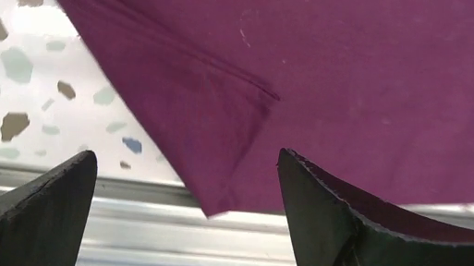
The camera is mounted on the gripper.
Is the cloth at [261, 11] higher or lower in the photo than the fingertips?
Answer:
Higher.
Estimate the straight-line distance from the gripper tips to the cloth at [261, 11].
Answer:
11.5 cm.
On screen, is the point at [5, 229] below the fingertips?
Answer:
Yes.
